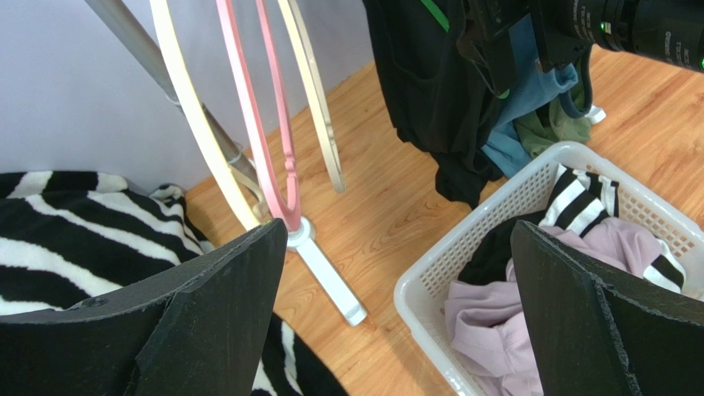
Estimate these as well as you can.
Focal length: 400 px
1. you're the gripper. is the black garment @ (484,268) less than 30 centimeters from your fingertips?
No.
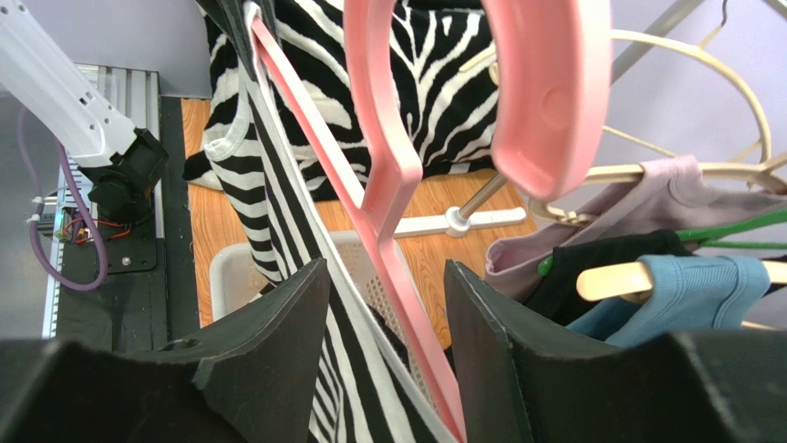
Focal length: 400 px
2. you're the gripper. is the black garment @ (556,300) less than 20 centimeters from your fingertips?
No.
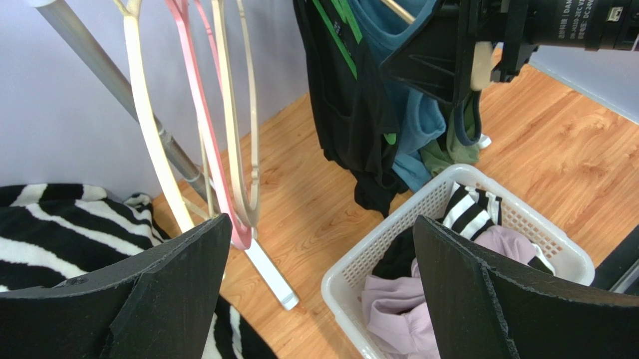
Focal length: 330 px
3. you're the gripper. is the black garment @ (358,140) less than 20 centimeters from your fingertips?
No.
